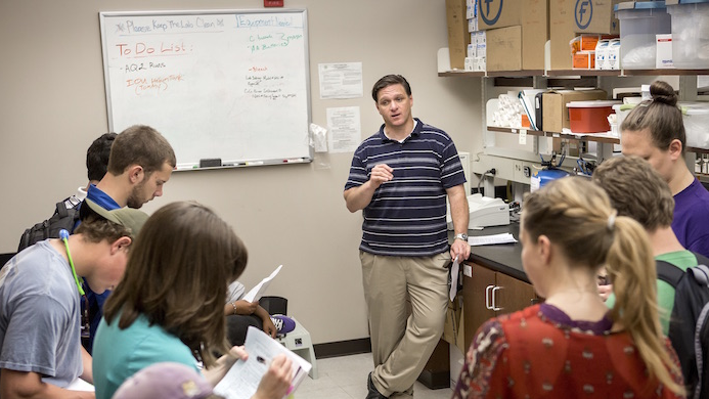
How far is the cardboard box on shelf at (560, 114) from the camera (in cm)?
420.7
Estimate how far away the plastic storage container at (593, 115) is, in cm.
399.8
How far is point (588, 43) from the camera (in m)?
3.90
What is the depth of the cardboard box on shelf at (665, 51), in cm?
337.9
